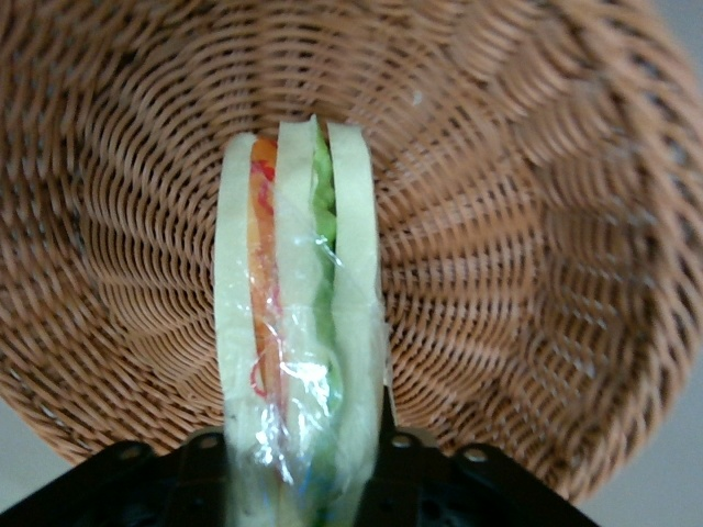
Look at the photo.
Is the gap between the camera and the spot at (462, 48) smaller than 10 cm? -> no
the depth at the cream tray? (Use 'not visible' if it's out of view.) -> not visible
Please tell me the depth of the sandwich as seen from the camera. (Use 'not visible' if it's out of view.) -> It's 11.9 cm away.
